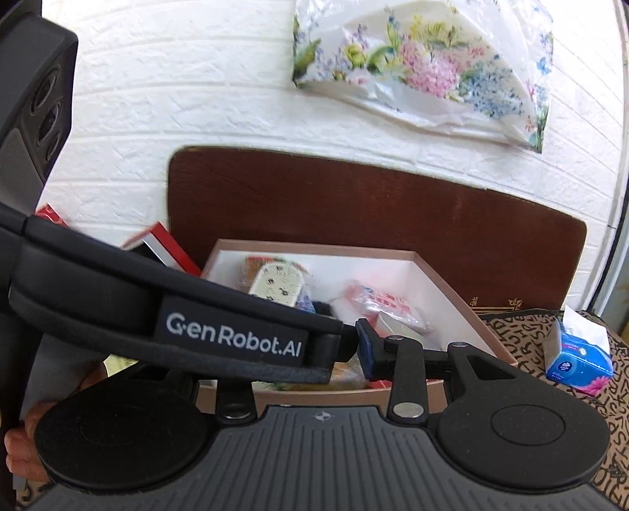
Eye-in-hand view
[INFO] the open cardboard box at 315,248 camera range (cm): 42.8
[INFO] farther target (pixel 479,38, pixel 468,228): pixel 468,228
[INFO] camera range to pixel 269,153 (cm): 38.9
